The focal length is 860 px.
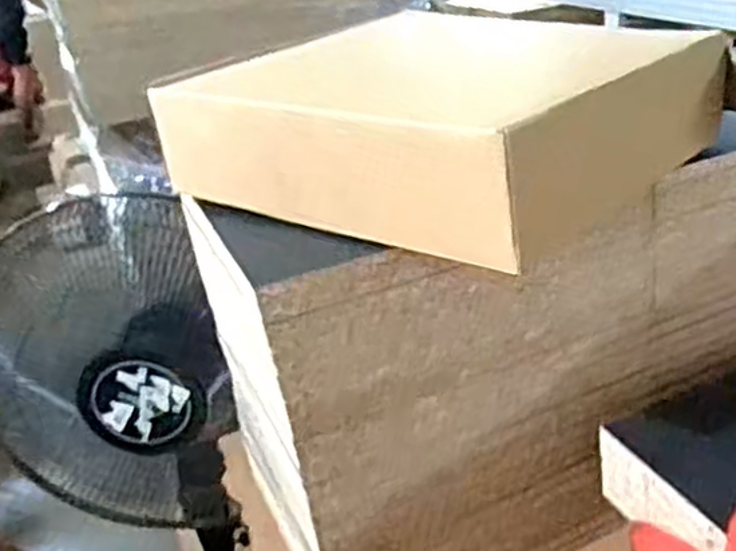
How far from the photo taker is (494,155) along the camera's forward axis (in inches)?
17.25

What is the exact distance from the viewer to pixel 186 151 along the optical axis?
0.644 meters

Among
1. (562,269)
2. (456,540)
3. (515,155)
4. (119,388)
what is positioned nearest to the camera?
(515,155)

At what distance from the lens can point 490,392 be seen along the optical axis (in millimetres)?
606

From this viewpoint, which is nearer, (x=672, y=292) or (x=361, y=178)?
(x=361, y=178)

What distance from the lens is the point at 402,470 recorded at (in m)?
0.597

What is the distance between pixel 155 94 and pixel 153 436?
492 mm

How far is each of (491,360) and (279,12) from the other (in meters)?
1.465

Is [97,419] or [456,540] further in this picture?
[97,419]

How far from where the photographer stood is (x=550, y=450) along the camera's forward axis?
645 mm

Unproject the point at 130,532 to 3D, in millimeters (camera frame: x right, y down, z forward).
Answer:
(-581, 649, 2323)

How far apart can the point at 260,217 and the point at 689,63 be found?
1.040 feet

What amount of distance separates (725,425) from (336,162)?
357 millimetres

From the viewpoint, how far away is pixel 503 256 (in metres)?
0.461

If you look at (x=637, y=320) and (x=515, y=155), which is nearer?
(x=515, y=155)

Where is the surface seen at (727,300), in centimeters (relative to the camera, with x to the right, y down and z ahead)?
(29.4, 2.0, 67.0)

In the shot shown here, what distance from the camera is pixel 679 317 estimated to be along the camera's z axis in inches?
25.70

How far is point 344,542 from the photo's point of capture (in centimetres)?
59.6

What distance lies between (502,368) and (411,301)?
0.313 feet

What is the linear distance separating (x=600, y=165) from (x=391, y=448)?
233 mm

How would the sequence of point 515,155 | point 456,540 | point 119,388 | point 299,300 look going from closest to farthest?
point 515,155
point 299,300
point 456,540
point 119,388

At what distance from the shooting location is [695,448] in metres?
0.636

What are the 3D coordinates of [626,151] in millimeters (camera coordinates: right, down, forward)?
(168, -81, 544)
